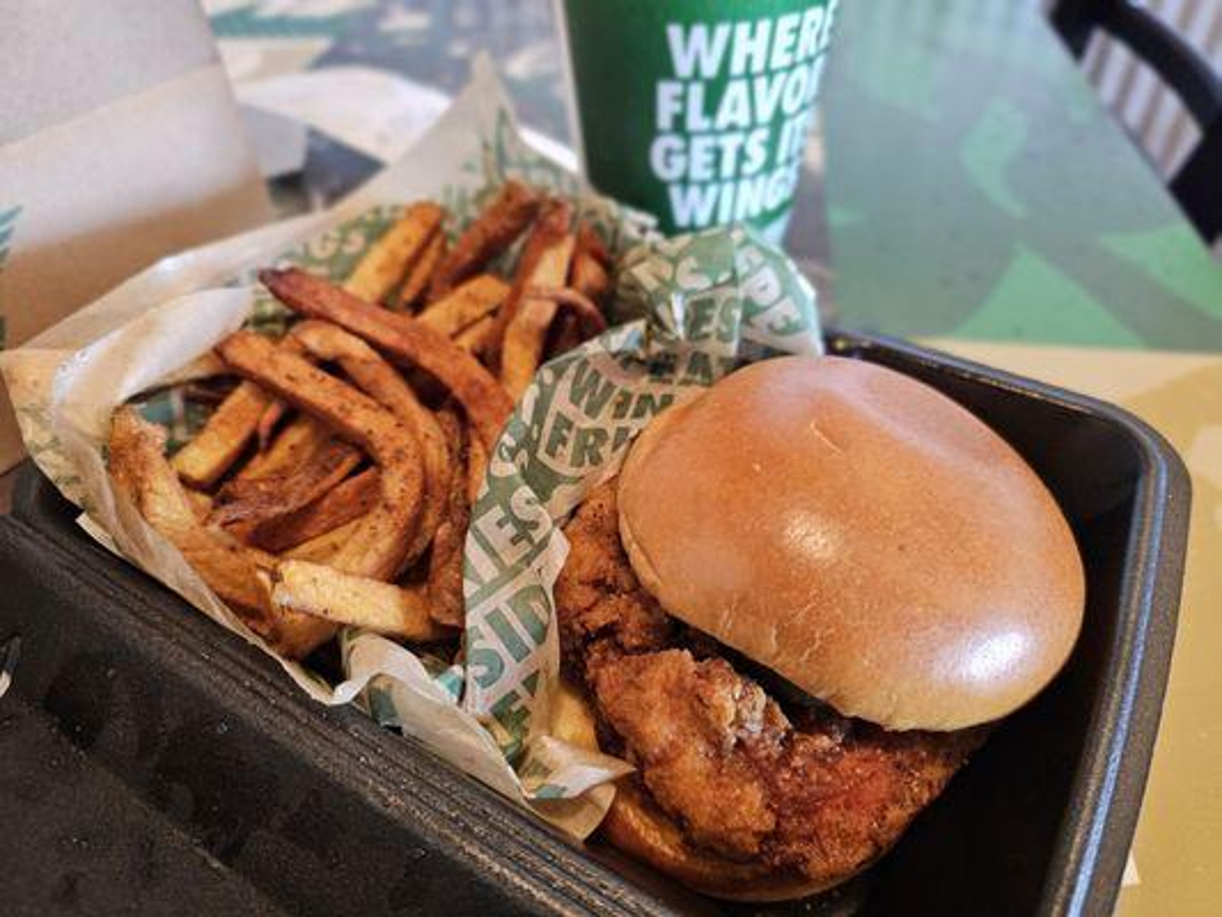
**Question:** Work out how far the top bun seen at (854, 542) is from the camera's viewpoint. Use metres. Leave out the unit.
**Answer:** 0.244

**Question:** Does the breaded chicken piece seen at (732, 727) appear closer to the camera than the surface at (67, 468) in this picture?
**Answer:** yes

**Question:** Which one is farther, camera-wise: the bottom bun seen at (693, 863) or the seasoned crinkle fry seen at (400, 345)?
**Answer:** seasoned crinkle fry

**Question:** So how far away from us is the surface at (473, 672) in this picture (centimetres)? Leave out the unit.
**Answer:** 26.6

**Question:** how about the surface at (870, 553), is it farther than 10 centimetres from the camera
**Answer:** yes

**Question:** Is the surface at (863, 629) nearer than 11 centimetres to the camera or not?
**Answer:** no

